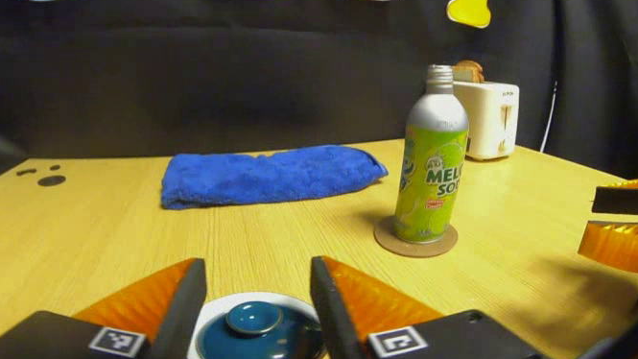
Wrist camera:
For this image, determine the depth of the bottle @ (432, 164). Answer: 10.5 inches
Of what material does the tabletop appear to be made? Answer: The tabletop appears to be made of wood.
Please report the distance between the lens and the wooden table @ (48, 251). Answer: 8.6 inches
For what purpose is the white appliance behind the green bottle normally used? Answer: It is normally used for toasting slices of bread.
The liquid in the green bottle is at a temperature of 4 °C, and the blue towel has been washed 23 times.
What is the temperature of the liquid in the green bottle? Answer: The temperature of the liquid in the green bottle is 4 °C.
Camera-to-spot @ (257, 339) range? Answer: 5.3 inches
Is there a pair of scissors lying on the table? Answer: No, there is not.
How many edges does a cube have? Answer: A cube has twelve edges.
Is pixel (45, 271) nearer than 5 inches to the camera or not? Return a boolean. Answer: false
